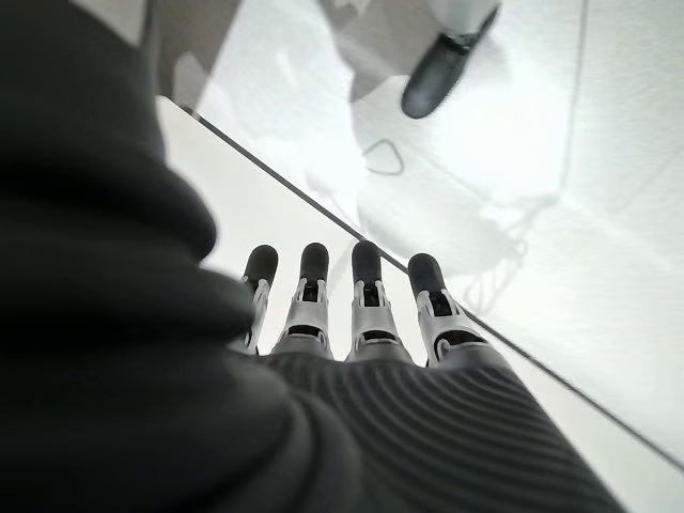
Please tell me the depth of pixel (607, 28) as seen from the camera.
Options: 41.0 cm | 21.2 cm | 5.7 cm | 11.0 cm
41.0 cm
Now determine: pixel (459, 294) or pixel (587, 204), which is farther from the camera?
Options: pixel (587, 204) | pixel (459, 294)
pixel (459, 294)
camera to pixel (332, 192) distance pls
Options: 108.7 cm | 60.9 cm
60.9 cm
